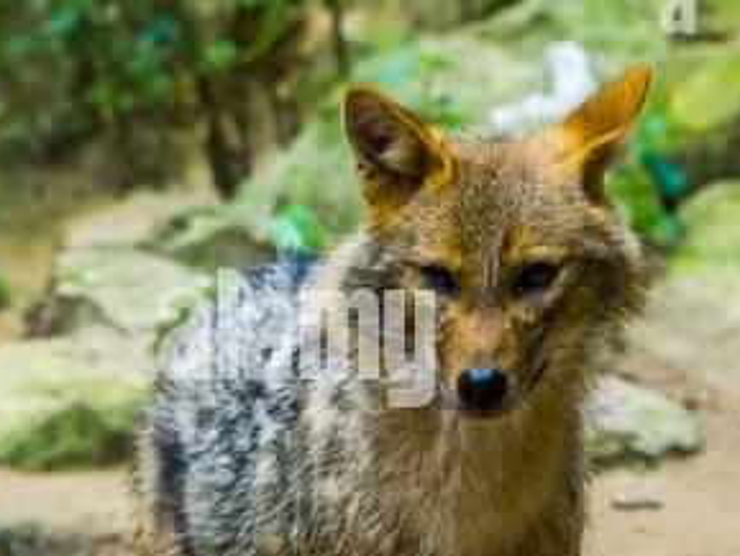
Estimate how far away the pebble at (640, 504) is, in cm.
862.5
